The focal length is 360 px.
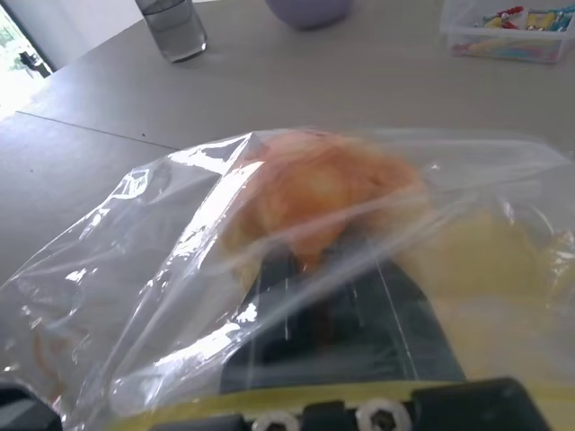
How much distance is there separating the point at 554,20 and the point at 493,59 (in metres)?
0.050

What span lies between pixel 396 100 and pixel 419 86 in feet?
0.087

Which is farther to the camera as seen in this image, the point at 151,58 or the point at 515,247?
the point at 151,58

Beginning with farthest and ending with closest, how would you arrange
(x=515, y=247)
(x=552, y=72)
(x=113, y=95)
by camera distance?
(x=113, y=95) → (x=552, y=72) → (x=515, y=247)

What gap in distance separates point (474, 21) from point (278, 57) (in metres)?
0.214

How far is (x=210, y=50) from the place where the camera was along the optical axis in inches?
19.90

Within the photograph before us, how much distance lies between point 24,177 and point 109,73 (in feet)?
0.828

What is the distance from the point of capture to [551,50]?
0.904 feet

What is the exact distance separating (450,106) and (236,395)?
0.281 metres

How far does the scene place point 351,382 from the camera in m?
0.063

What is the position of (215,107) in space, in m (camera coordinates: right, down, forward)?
(-0.074, -0.115, 0.373)

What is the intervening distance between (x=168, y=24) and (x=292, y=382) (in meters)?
0.510

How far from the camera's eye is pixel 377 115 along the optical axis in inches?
11.46

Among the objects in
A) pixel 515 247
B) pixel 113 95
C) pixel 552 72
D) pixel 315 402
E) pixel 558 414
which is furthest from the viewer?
pixel 113 95

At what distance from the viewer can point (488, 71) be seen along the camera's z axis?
0.969 ft

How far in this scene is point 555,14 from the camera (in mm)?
289

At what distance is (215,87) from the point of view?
408 mm

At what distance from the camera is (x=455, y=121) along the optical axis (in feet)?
0.853

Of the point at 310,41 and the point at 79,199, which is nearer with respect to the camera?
the point at 79,199

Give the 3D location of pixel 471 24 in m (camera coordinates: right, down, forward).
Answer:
(0.171, -0.176, 0.320)

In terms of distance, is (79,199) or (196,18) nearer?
(79,199)

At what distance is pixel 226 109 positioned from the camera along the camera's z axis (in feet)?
1.192

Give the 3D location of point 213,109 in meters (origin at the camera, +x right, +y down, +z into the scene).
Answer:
(-0.076, -0.113, 0.372)
